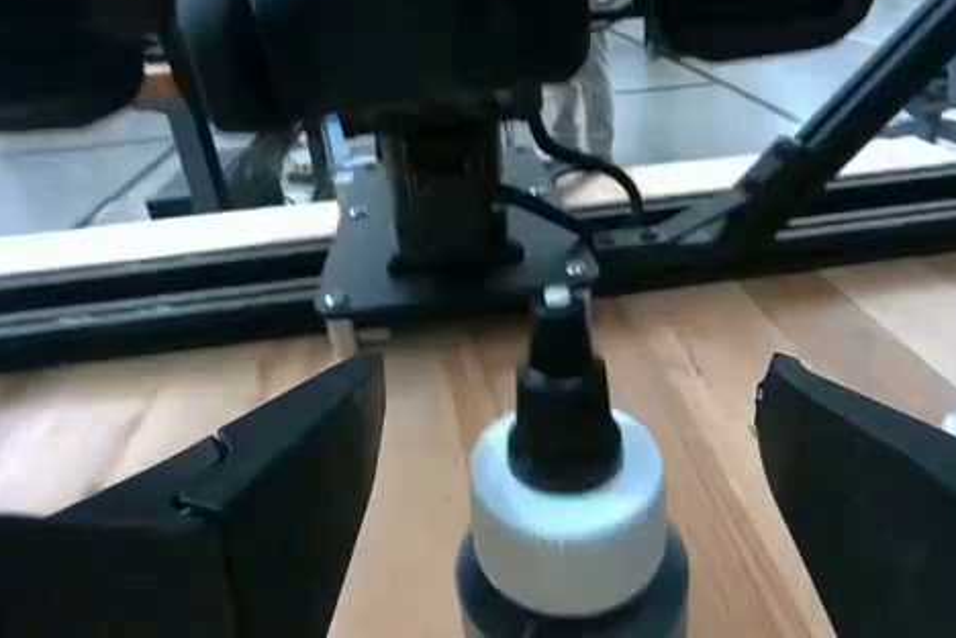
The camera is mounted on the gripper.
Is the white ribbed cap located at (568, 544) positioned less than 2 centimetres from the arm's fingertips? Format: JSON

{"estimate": false}

